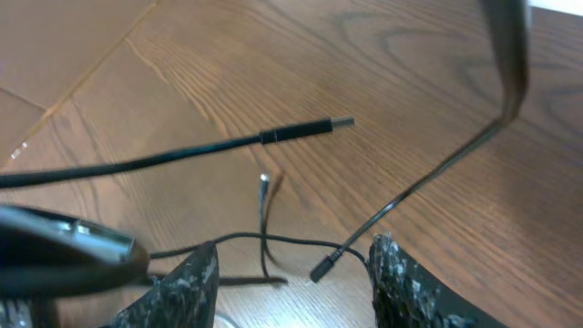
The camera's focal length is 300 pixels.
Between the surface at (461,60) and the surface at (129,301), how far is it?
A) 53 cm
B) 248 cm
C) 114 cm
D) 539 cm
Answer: A
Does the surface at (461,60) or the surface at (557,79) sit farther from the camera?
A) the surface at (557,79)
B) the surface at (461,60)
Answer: B
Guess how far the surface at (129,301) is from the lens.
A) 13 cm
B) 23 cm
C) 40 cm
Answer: C
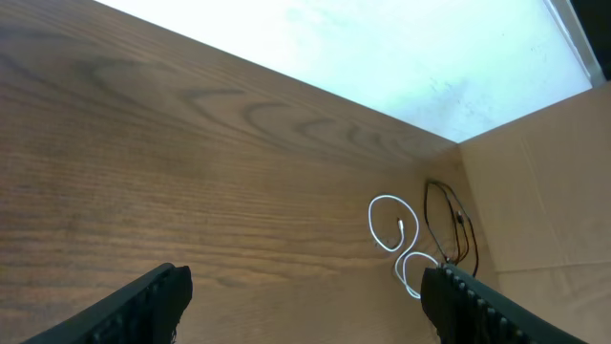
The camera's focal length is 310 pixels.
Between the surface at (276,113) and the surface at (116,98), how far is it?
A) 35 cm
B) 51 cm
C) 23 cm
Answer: C
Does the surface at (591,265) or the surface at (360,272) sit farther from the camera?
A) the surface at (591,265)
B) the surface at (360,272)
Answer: A
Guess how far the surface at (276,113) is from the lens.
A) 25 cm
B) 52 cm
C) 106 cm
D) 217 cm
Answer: B
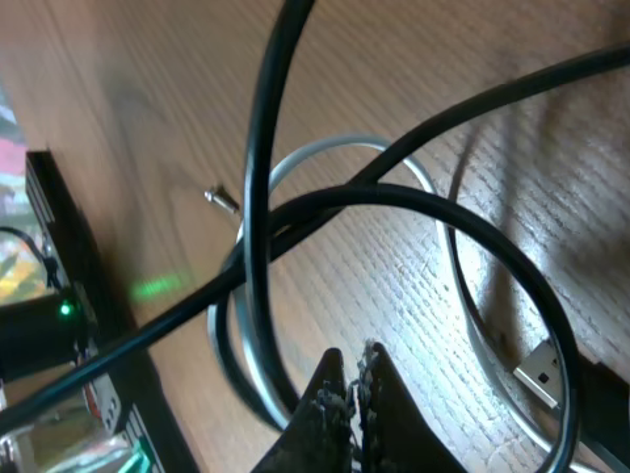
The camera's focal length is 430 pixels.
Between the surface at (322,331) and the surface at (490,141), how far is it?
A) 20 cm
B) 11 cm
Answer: B
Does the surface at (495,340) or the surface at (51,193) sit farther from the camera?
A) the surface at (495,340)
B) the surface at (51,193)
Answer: B
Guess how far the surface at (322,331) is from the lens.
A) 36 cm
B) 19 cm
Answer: B
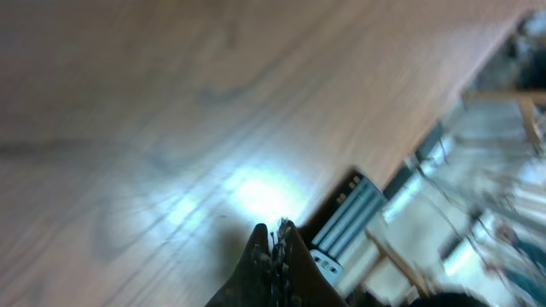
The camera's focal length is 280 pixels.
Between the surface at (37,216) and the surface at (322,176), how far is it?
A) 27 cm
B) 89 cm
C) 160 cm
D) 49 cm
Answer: A
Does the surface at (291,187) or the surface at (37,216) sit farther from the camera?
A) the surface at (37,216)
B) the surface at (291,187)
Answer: B
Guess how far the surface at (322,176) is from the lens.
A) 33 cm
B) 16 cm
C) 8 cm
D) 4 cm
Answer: A
